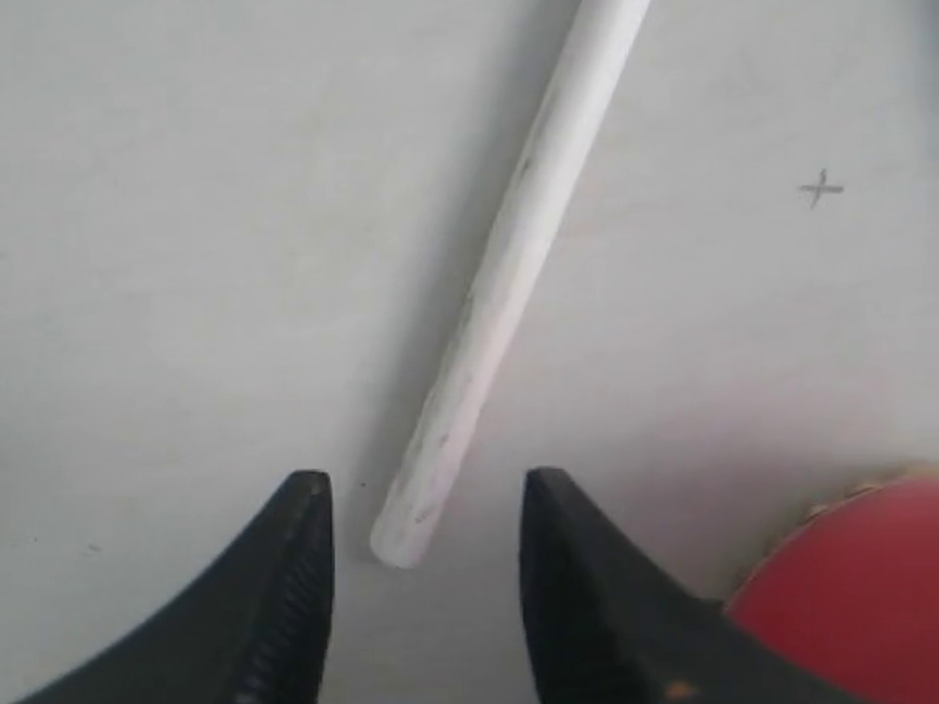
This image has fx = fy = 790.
> Compute the distance from the fingertips to the small pencil cross seen at x=822, y=190.
0.13 meters.
